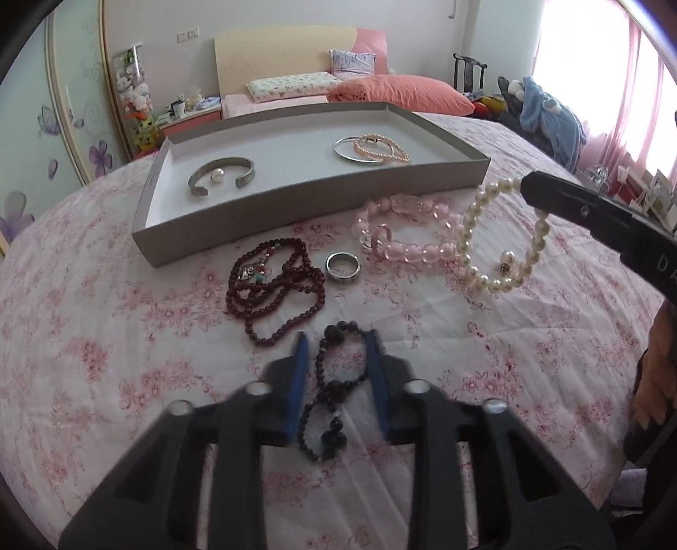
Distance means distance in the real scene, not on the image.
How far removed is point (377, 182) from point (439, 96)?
1302 millimetres

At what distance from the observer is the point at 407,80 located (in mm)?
1036

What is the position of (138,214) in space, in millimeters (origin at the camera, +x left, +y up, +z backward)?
(144, 45, -144)

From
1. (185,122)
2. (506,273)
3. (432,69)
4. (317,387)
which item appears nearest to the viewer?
(317,387)

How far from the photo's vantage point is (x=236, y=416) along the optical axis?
6.3cm

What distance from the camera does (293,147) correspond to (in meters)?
0.27

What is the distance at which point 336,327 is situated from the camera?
13.4 centimetres

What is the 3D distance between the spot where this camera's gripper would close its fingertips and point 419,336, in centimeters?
4.5

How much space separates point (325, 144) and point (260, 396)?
11.04 inches

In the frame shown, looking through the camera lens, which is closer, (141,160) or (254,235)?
(254,235)

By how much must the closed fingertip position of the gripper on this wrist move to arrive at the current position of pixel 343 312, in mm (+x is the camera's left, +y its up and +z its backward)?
(-3, 15, -12)

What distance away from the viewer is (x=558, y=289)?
0.518 feet

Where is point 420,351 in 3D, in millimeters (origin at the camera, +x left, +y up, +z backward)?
(-44, -40, -129)

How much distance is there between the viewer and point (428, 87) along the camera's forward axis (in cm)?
103.0

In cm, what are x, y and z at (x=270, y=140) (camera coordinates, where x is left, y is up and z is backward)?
(8.2, 16.6, -28.0)

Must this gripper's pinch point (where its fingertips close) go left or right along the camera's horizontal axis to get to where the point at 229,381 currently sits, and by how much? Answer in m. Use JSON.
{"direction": "left", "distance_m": 0.054}

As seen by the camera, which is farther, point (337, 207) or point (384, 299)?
point (337, 207)

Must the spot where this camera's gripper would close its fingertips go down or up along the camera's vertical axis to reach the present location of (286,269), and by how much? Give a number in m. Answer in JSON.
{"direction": "up", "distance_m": 0.039}

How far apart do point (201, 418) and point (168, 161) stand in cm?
29.9

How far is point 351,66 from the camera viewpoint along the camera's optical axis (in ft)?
5.29

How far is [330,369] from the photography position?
122 millimetres

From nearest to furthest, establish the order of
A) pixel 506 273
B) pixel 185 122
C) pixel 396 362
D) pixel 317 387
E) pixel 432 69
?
pixel 396 362, pixel 317 387, pixel 506 273, pixel 185 122, pixel 432 69

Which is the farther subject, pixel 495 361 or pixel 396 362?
pixel 495 361

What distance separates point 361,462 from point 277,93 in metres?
1.85

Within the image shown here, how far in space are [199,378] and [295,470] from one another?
66 millimetres

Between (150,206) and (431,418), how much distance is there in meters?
0.23

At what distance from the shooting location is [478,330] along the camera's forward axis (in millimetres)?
137
